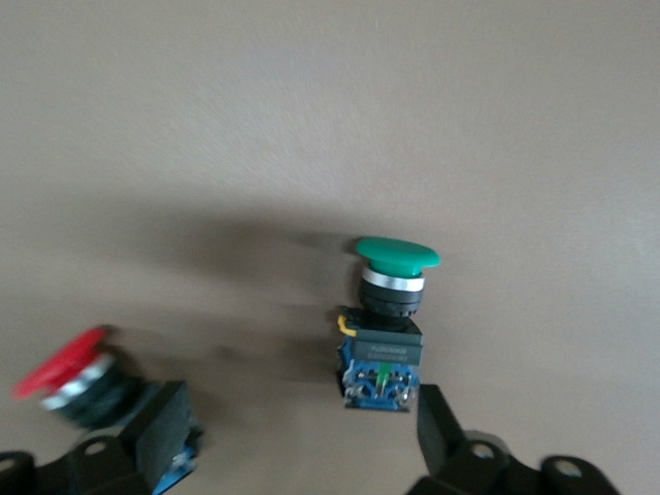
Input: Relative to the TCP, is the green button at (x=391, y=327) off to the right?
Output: yes
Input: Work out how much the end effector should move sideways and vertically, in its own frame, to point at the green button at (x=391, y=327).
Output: right 3.9 centimetres / up 2.0 centimetres
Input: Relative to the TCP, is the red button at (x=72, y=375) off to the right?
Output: no
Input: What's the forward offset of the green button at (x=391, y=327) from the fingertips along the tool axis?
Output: 2.5 centimetres
